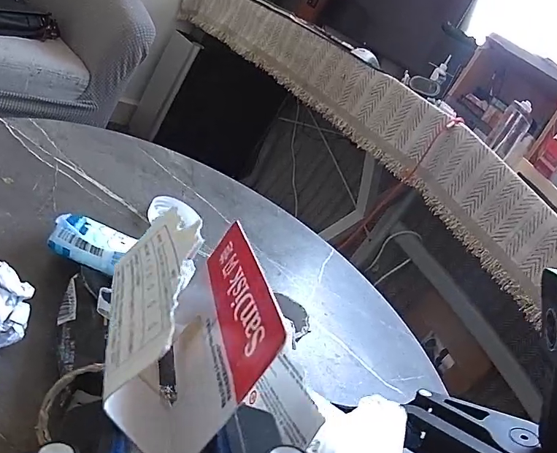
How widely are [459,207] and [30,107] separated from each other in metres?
0.955

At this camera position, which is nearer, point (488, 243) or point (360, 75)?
point (488, 243)

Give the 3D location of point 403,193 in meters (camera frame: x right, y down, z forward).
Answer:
(0.355, -0.095, 1.233)

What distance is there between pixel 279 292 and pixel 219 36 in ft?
4.299

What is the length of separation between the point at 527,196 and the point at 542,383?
0.481 metres

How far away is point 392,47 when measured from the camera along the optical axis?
142.5cm

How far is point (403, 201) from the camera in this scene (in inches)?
47.96

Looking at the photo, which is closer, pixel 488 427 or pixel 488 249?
pixel 488 427

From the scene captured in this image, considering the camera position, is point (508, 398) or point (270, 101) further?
point (270, 101)

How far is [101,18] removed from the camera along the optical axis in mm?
972

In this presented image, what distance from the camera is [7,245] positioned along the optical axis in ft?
0.676

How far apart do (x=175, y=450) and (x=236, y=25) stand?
1479 millimetres

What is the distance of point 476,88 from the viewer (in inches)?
46.35

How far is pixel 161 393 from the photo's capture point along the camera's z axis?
0.088 meters

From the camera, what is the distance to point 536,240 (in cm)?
73.7

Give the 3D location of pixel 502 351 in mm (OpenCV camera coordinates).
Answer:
(576, 290, 993)

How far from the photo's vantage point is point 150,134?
1.575 metres
